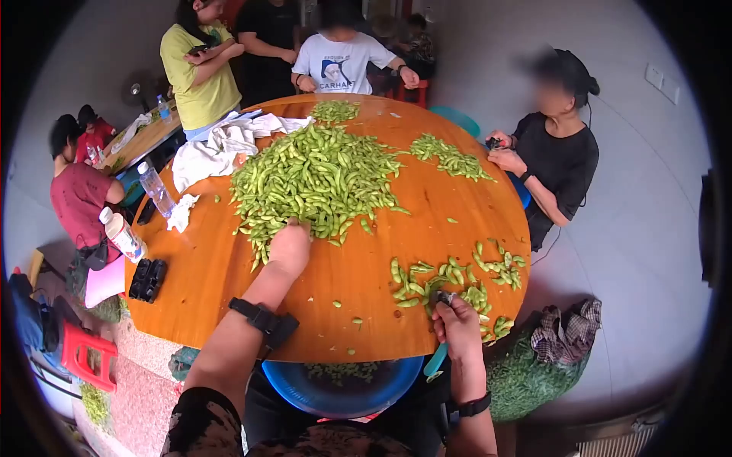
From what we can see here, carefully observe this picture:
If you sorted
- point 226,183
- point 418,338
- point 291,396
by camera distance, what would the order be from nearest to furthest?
point 418,338 < point 291,396 < point 226,183

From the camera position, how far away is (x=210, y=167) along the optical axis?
58.4cm

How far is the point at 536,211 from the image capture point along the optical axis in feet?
2.42

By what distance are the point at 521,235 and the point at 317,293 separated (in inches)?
21.43

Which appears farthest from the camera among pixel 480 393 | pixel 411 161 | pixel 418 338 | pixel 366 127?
pixel 366 127

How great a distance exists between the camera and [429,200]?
1.919 ft

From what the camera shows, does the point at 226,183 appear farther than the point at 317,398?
Yes

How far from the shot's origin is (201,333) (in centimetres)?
34.0

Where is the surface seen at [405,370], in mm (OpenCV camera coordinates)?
(114, 367, 519)

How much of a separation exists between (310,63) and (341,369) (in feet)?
4.71

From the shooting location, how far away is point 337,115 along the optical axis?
2.760 feet

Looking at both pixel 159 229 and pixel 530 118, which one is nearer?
pixel 159 229

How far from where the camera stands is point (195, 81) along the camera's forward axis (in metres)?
0.68

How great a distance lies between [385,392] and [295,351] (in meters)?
0.30

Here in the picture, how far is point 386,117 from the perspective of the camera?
87.7cm

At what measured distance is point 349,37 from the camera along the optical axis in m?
0.94

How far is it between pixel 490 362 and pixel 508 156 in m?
0.82

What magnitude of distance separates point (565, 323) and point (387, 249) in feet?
2.77

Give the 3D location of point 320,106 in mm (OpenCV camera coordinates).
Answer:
(-172, -514, 891)

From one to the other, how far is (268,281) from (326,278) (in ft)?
0.41

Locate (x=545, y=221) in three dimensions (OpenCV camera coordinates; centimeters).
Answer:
(77.5, -2.6, 76.3)

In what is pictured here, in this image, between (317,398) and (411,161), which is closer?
(317,398)

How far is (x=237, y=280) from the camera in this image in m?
0.42
